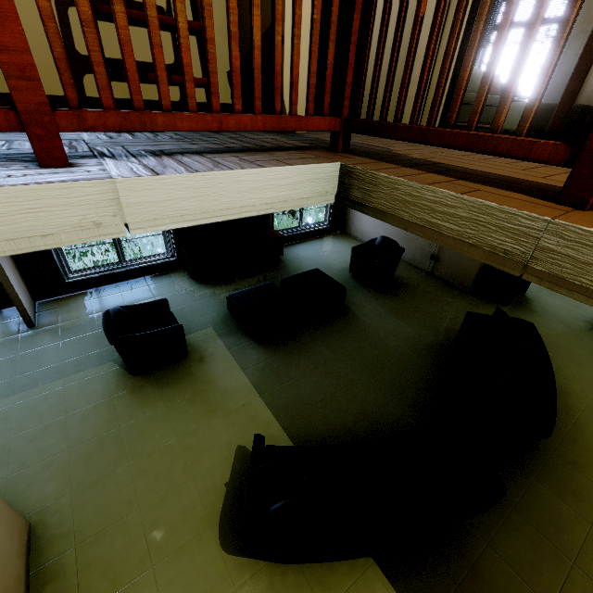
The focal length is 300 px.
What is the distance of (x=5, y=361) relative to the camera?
413cm

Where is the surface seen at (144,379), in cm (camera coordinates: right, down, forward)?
(-206, 112, 400)

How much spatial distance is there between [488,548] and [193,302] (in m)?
5.12

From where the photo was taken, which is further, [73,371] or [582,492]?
[73,371]

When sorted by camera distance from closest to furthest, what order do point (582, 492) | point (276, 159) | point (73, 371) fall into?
point (276, 159) < point (582, 492) < point (73, 371)

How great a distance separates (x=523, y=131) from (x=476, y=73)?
562cm

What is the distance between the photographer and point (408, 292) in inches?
246

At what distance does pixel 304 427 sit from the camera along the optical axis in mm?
3541

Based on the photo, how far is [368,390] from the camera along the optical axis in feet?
13.3

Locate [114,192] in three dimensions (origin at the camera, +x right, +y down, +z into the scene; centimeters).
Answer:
(-61, -35, 100)

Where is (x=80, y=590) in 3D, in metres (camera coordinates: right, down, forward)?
(-1.68, 2.28, 2.30)

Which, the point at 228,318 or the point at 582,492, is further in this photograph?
the point at 228,318

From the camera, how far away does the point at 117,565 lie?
7.97ft

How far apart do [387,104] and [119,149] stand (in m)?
1.32

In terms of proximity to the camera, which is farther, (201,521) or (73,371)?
(73,371)

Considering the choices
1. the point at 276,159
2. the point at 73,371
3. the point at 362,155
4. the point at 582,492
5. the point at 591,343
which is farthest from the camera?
the point at 591,343

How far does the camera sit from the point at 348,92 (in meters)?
1.59

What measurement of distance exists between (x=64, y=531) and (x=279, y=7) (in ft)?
13.3

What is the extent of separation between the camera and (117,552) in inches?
98.3

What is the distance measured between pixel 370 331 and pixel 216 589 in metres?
3.77

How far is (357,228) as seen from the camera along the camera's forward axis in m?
8.40

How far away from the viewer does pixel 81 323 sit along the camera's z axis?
16.0 feet

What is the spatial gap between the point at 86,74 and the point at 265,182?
213 centimetres
